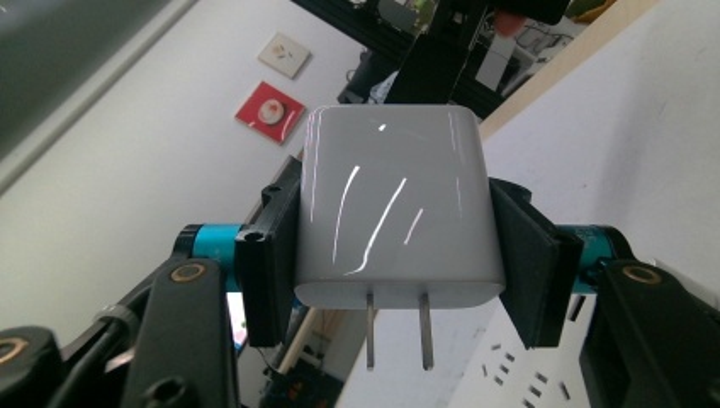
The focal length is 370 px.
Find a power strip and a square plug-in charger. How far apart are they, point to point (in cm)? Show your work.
Power strip: at (518, 378), depth ≈ 17.2 cm
Square plug-in charger: at (398, 247), depth ≈ 7.7 cm
Gap across the image ≈ 9.8 cm
Depth gap = 17.2 − 7.7 = 9.5 cm
Straight-line distance = √(gap across the image² + depth gap²) = √(9.8² + 9.5²) = 13.6 cm
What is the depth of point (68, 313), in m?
2.74
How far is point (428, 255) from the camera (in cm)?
7.7
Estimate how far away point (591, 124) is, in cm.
28.5
